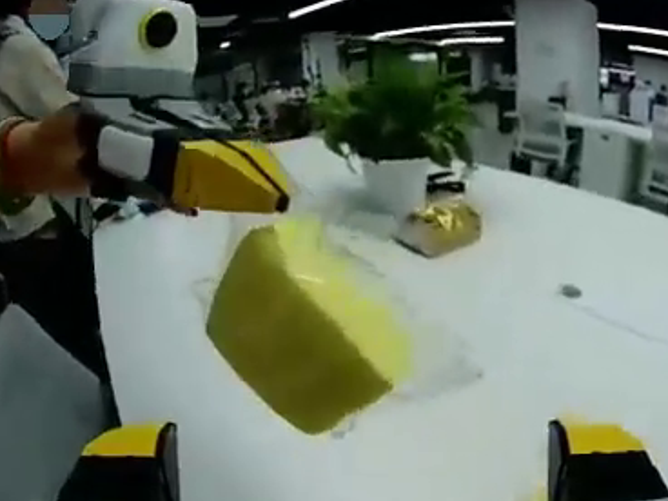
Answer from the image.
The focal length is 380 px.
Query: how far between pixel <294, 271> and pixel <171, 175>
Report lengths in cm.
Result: 7.0cm
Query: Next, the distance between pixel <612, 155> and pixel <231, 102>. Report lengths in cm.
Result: 499.9cm
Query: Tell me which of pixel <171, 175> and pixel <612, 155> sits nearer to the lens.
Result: pixel <171, 175>
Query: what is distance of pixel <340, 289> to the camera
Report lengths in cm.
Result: 14.9cm
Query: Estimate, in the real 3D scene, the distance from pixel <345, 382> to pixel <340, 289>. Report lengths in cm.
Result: 3.6cm
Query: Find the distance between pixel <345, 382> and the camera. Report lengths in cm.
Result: 14.2cm
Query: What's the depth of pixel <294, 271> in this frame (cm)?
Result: 14.7cm
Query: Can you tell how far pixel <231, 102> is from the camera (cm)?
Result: 535.0cm
